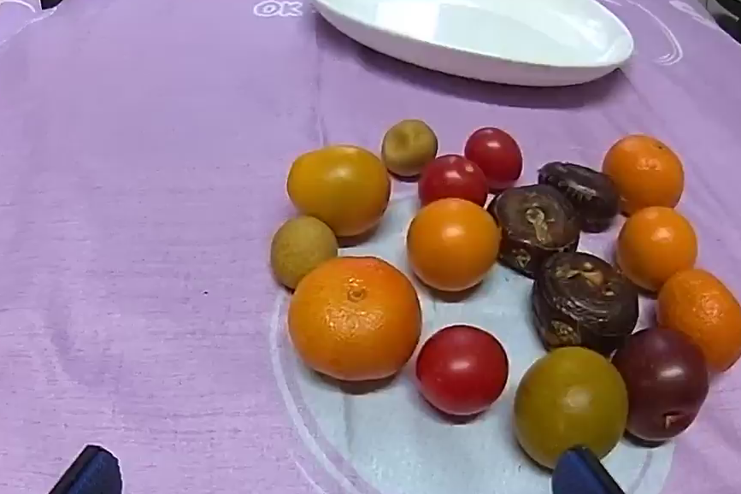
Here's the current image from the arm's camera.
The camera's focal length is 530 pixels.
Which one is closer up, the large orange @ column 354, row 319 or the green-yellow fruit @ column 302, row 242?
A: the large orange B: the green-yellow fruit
A
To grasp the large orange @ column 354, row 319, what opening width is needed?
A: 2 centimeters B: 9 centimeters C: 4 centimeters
C
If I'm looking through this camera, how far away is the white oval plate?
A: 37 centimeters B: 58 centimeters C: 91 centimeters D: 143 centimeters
A
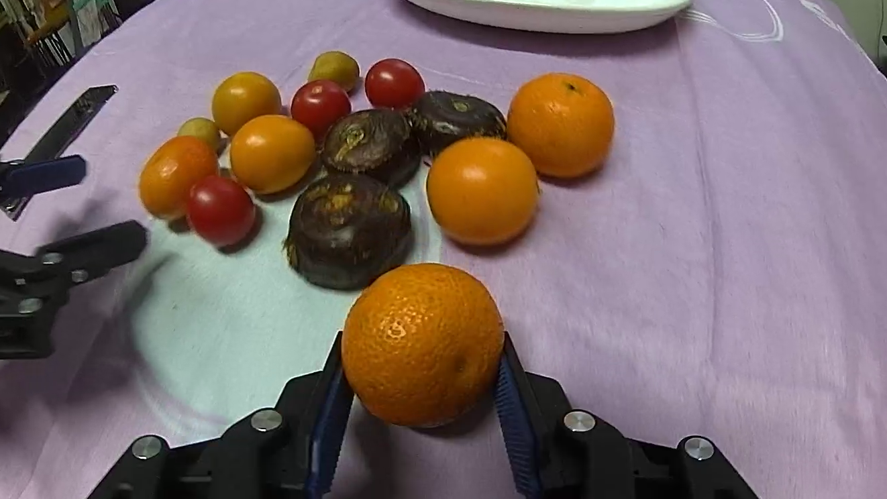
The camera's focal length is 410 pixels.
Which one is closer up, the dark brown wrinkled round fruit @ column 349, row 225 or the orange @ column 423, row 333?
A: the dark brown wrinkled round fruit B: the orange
B
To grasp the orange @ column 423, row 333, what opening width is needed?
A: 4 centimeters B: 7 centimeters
A
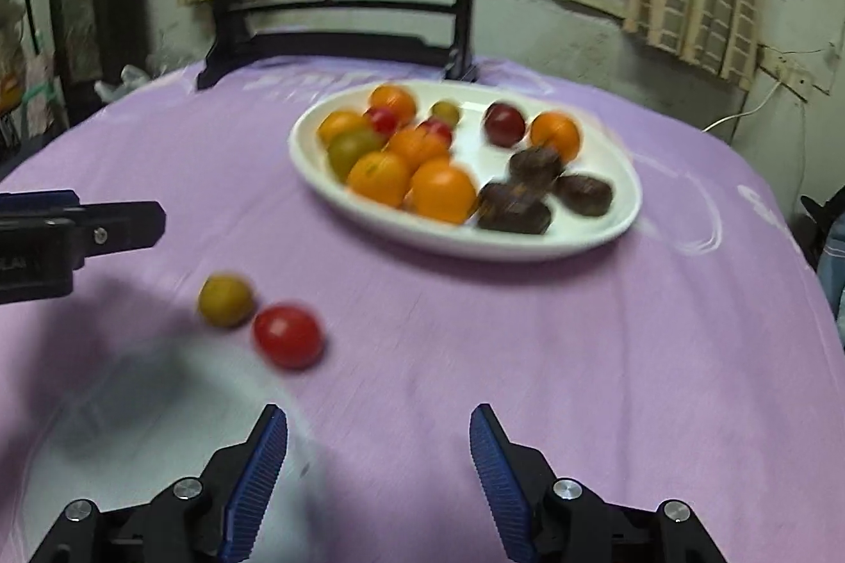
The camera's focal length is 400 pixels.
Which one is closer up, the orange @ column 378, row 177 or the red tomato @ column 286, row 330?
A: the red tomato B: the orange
A
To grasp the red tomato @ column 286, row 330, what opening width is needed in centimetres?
3 centimeters
